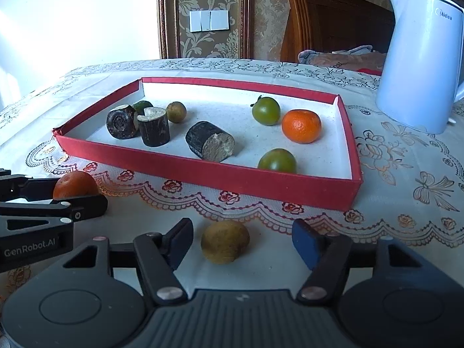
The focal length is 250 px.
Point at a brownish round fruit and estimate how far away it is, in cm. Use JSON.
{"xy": [225, 241], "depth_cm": 14.2}
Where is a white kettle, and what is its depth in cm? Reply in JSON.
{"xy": [427, 63], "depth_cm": 27.7}
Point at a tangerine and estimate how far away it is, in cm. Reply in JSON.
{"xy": [301, 126], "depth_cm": 25.1}
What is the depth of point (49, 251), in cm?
9.5
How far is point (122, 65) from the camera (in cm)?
62.6
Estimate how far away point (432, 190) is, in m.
0.203
